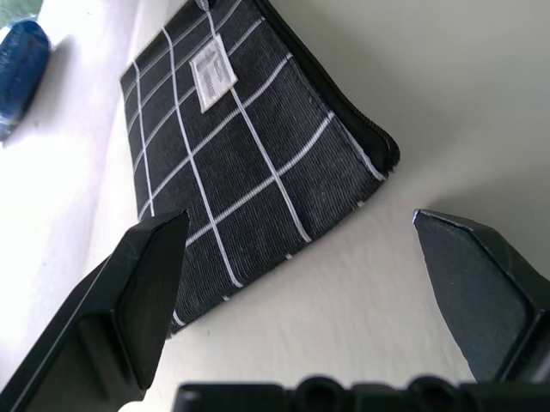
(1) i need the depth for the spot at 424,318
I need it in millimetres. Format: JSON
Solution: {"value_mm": 97}
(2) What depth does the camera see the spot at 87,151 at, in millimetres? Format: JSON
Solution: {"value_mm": 282}
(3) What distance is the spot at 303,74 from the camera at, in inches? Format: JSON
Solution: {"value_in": 5.2}
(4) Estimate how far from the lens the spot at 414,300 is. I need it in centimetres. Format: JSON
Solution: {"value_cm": 10.0}
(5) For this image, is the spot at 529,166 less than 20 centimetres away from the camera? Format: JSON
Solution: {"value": true}
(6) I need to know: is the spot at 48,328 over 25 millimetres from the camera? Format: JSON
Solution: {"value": true}
